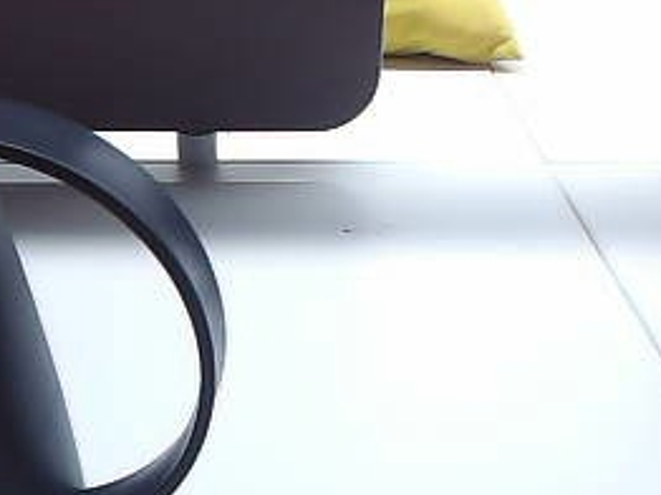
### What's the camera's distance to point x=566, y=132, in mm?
727 mm

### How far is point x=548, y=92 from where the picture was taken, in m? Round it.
0.80 m

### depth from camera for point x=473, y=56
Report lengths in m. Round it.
0.85 m

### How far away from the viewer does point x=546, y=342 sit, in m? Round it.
0.49 m

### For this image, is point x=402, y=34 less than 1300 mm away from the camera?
yes

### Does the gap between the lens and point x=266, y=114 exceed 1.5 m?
no

